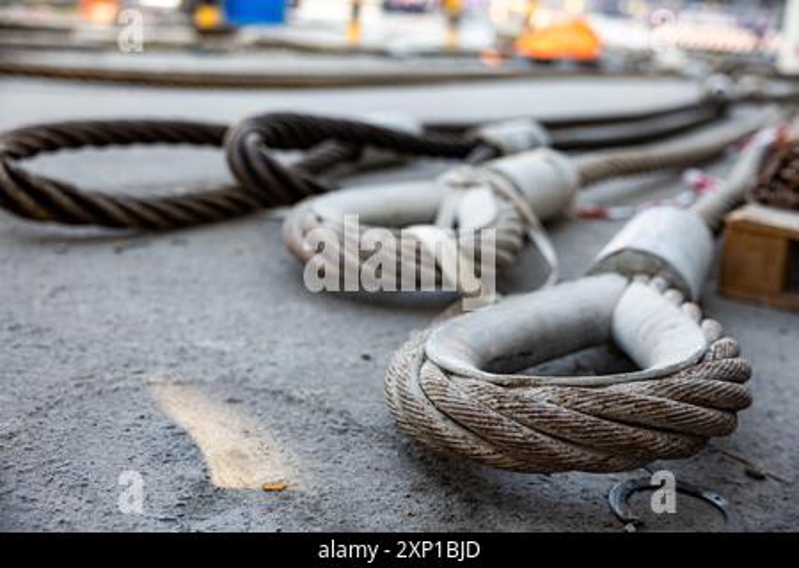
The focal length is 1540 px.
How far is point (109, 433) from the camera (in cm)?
226.5
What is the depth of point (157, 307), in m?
2.71
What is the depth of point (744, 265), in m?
2.89
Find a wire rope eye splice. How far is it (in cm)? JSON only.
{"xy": [469, 217], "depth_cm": 289.8}
